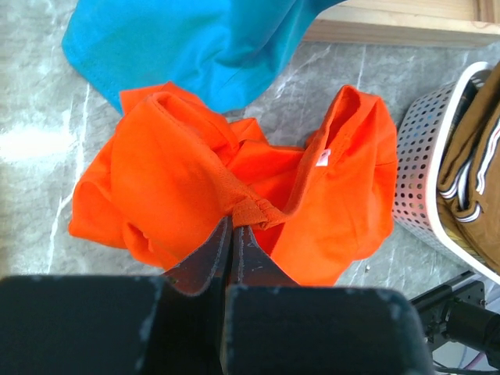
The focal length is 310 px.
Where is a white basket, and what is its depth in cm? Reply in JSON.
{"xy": [423, 134], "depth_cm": 36.9}
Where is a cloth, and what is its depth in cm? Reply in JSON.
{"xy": [177, 168], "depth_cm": 16.2}
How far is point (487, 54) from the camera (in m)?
0.536
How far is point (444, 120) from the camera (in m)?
0.337
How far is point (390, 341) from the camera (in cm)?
3.0
